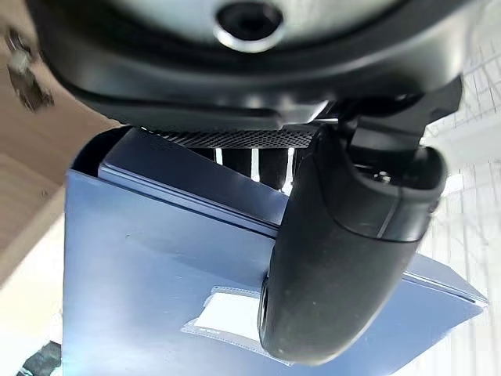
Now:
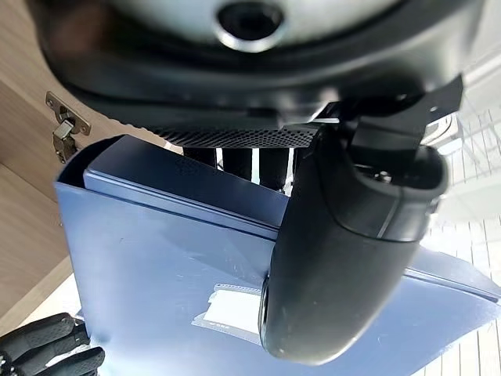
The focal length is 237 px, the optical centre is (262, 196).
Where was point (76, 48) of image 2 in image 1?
on the gripper
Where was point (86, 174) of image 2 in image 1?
on the gripper
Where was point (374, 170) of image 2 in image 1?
on the gripper
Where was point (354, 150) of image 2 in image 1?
on the gripper
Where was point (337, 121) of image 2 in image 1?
on the gripper
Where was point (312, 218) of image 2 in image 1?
on the gripper
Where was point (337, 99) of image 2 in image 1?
on the gripper
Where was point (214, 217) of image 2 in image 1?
moved
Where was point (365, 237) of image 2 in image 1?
on the gripper
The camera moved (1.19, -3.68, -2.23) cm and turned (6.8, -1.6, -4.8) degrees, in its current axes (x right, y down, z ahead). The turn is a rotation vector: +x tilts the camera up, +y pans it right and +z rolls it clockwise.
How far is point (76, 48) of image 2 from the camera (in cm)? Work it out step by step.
Same point in image 1: it moves with the camera, so can't triangulate
Depth ~ 4.8 cm
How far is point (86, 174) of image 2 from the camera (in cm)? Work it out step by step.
Same point in image 1: it moves with the camera, so can't triangulate
Depth ~ 8.0 cm
